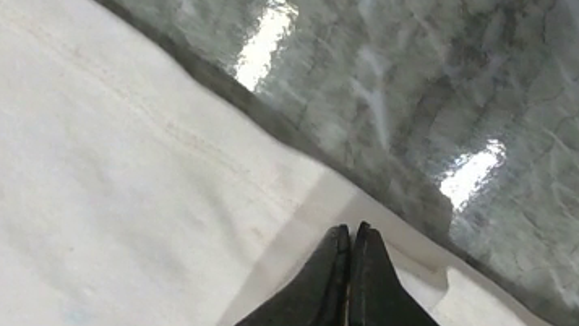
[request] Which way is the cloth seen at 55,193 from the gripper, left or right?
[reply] From what I can see, left.
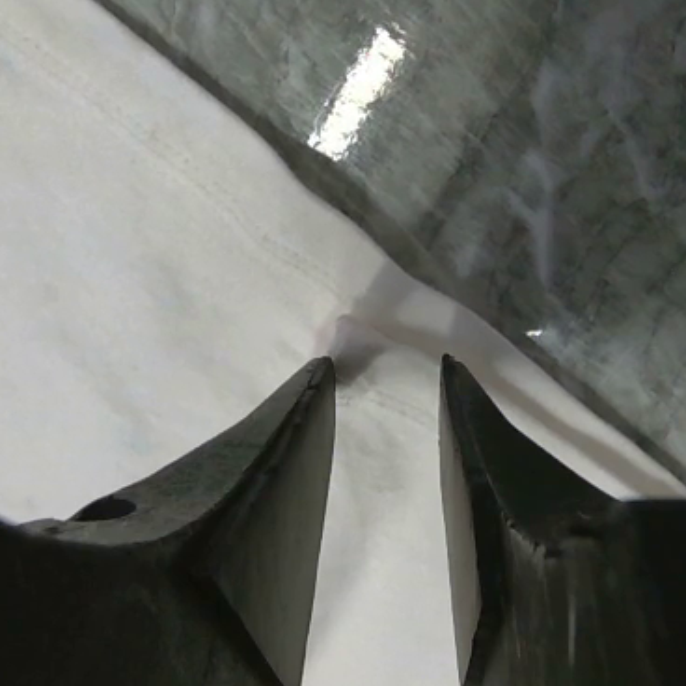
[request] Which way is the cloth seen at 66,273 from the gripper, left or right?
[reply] From what I can see, left.
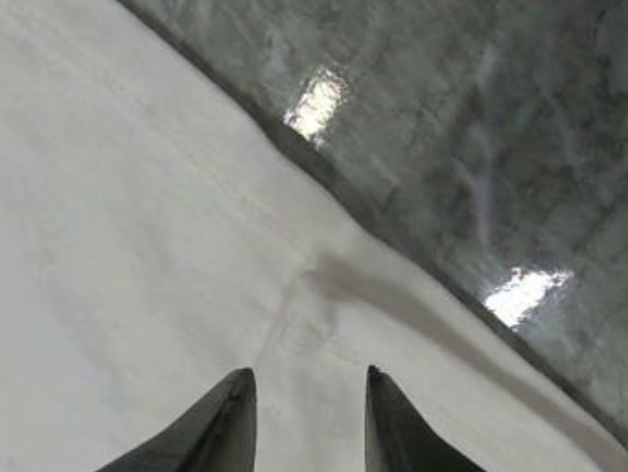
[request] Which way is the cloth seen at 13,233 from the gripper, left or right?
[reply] From what I can see, left.
